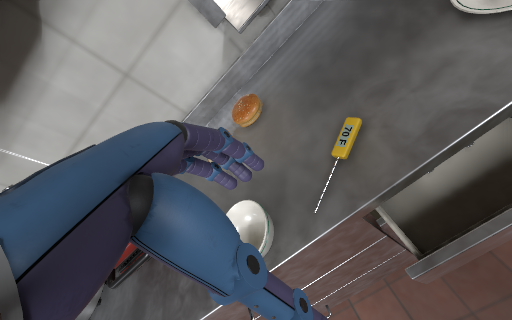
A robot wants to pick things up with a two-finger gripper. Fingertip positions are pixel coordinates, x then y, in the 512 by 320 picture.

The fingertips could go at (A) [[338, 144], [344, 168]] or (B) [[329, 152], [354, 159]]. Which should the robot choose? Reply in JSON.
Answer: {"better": "B", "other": "finger_hits_object"}

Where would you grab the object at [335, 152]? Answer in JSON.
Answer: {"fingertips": [[334, 134], [355, 162]]}

